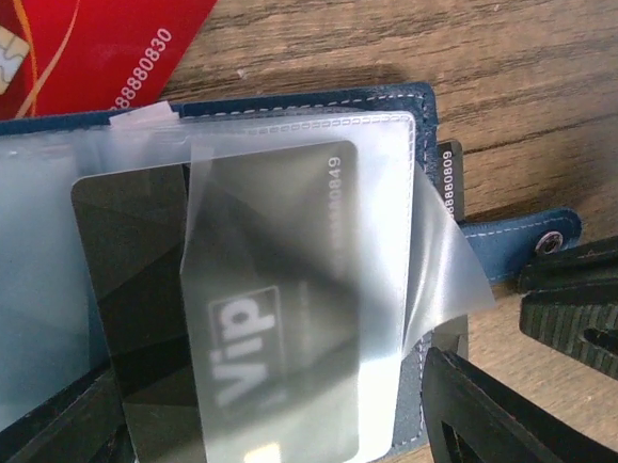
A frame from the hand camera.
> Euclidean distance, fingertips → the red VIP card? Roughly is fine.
That's about 84 mm.
